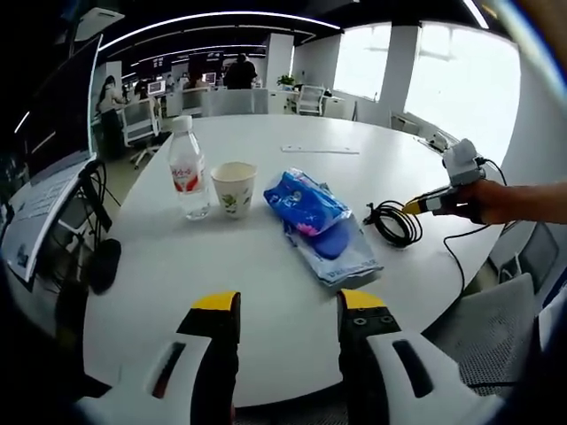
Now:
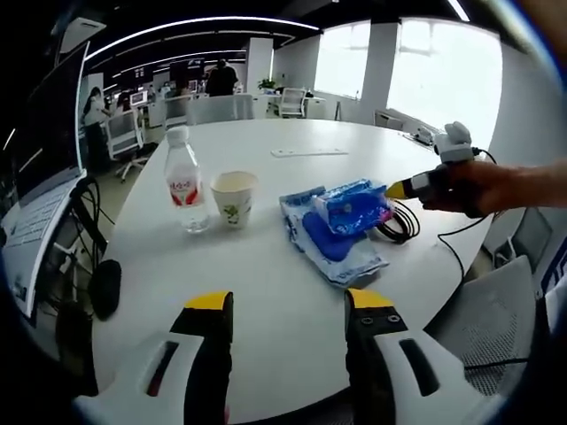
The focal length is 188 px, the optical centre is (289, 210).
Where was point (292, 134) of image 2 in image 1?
[305, 131]
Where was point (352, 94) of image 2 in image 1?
[370, 95]
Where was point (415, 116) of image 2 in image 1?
[431, 122]
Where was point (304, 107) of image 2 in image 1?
[322, 105]
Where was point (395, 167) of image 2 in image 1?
[406, 171]
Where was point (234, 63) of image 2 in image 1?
[254, 58]
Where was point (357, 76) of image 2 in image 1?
[376, 78]
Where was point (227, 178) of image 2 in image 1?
[227, 168]
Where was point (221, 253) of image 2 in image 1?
[215, 240]
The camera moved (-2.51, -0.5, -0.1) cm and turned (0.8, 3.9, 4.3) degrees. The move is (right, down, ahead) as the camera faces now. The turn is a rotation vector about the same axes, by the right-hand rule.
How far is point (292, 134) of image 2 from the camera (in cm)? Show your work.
Match in image 1: (305, 131)
Lens distortion: small
Without the rotation = (305, 131) rotated by (-0.8, -3.9, -4.3) degrees = (286, 134)
Shift in x = 286 - 292 = -6 px, too small to triangulate
Estimated depth ≈ 79.8 cm
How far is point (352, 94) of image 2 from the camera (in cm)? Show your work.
Match in image 1: (370, 95)
Lens distortion: too large to triangulate
Estimated depth ≈ 303.7 cm
